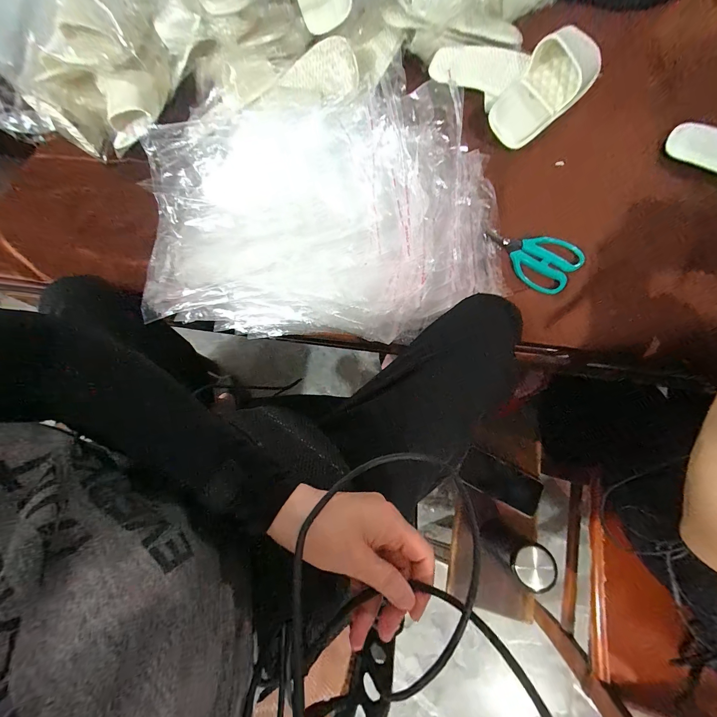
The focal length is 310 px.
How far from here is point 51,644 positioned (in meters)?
0.139

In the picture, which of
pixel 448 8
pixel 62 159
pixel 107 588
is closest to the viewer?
pixel 107 588

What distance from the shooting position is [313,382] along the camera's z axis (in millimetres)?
1282

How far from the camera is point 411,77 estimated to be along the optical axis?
56.9 cm

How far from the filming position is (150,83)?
63.9 cm

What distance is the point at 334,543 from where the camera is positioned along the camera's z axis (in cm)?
21.4

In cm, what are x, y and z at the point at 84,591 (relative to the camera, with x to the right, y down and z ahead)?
(-13.8, 11.7, 15.6)

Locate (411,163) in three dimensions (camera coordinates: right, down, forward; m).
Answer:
(0.076, -0.280, 0.446)

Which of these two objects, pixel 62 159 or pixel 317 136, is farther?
pixel 62 159

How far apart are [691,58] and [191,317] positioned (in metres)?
1.003

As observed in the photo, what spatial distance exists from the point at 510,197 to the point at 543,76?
8.08 inches

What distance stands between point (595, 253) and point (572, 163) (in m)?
0.185

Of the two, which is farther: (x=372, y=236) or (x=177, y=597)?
(x=372, y=236)

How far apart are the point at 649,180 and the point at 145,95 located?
96.5 centimetres

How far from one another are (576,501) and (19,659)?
3.070 feet

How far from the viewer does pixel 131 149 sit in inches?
24.57

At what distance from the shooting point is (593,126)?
0.510 meters

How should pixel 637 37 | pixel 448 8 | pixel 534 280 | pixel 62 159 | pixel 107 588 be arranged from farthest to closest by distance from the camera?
pixel 62 159 → pixel 637 37 → pixel 448 8 → pixel 534 280 → pixel 107 588

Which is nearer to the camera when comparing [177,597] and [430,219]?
[177,597]

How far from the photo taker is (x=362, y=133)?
1.535 ft

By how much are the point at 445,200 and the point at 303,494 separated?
0.443 m

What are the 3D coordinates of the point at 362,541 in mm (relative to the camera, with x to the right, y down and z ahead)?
(3, 129, 220)

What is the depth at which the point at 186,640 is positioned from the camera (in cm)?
16.2
